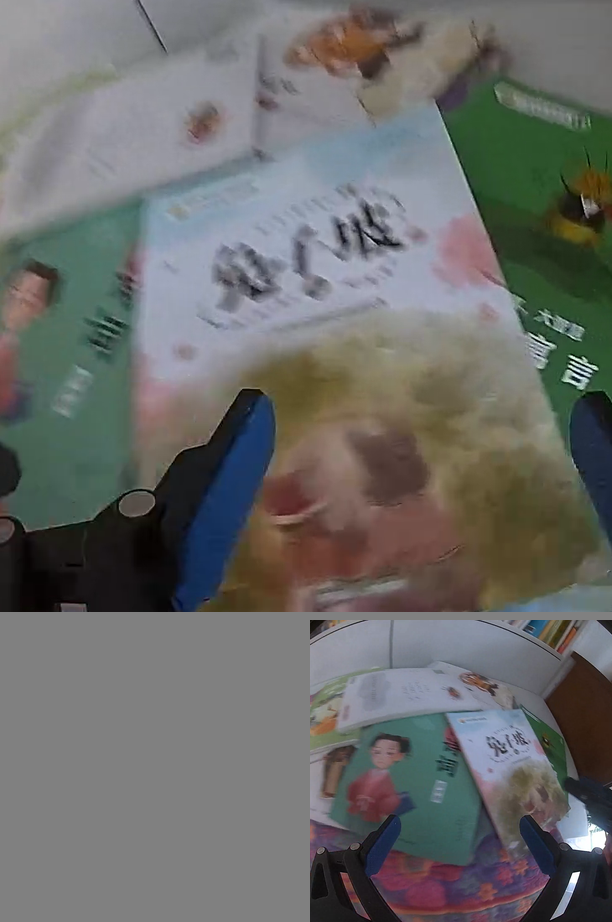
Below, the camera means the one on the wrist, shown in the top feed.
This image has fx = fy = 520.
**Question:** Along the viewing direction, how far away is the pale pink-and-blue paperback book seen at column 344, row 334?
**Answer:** 20.5 cm

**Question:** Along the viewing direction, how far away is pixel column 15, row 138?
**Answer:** 41.0 cm

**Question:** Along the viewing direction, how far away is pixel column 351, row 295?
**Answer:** 21.2 cm

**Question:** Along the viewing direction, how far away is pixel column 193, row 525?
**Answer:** 7.7 cm

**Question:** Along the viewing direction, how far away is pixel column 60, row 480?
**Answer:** 22.2 cm

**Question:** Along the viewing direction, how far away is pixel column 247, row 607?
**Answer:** 16.7 cm

